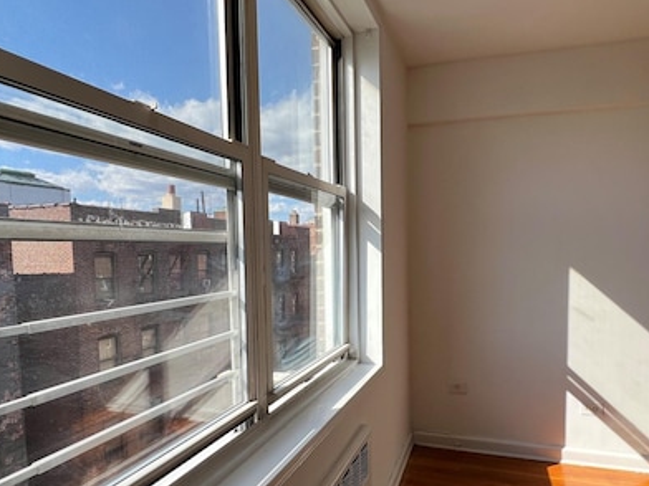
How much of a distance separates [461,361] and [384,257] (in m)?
1.13

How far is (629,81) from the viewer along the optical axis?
2415 millimetres

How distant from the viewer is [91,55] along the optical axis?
3.14 ft

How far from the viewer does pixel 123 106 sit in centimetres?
95

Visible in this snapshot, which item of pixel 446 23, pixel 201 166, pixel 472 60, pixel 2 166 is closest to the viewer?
pixel 2 166

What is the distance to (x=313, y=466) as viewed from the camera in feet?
4.31

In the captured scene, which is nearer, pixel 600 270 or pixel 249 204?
pixel 249 204

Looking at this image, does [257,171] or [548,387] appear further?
[548,387]

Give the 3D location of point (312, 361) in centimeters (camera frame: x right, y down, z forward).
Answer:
(-4, 51, 181)

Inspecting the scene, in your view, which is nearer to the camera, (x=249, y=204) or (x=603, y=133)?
(x=249, y=204)

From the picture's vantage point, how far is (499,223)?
274 cm

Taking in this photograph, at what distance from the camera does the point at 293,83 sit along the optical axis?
70.8 inches

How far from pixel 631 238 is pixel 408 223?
1.40 meters

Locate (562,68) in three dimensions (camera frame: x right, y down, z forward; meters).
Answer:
(1.48, -1.07, 2.56)

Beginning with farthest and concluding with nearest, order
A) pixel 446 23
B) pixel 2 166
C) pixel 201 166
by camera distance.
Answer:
pixel 446 23 → pixel 201 166 → pixel 2 166

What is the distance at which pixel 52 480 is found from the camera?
81 centimetres

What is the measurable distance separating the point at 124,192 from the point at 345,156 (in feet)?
4.62

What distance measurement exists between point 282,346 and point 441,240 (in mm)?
1683

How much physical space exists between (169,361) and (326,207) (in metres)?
1.15

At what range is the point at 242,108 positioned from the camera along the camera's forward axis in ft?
4.50

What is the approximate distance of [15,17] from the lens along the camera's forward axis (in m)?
0.83

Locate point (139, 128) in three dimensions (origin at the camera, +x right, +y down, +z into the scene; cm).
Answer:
(-39, -24, 100)

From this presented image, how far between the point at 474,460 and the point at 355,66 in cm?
253
